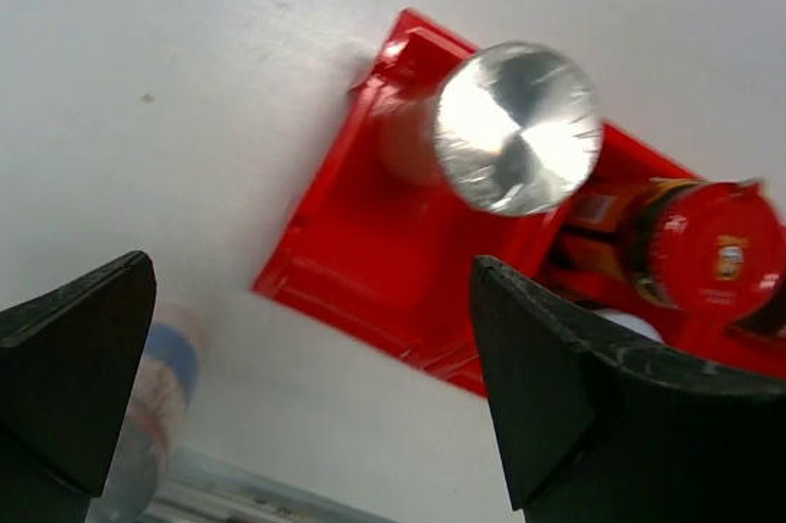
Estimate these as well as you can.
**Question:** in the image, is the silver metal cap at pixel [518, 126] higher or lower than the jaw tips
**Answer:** The silver metal cap at pixel [518, 126] is higher in the image.

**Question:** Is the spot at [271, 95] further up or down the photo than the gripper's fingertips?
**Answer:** In the photo, the spot at [271, 95] appears further up.

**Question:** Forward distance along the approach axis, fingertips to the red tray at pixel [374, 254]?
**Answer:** About 13.0cm, forward only.

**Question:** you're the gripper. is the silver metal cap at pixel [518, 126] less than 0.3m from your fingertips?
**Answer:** Yep.

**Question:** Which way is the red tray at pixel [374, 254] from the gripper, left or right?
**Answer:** My answer: right.

